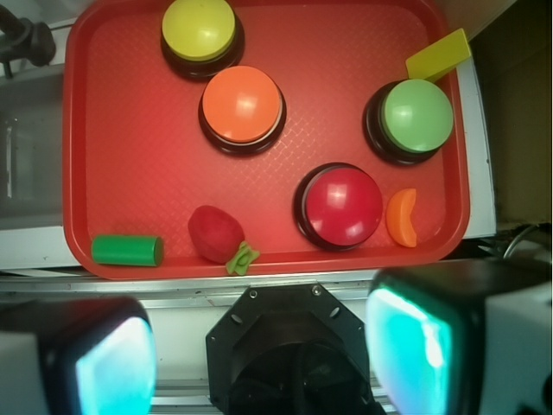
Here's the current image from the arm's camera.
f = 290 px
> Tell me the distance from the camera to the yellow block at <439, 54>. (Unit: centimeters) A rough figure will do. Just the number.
26
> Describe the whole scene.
A red tray seen from above holds four round push buttons with dark bases, along with a few small colourful items such as a green cylinder, a yellow block, a red strawberry-like toy and an orange curved piece. Below the tray is a metal surface, with the dark parts of a gripper and two bright blue-green glowing areas at the bottom of the view.
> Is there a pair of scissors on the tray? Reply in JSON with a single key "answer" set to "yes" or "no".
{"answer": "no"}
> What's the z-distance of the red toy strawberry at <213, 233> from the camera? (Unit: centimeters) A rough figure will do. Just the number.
27
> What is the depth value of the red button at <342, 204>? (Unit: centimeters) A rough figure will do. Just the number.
26
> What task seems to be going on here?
A gripper seems to be positioned over a tray to press the buttons or pick up the small items.
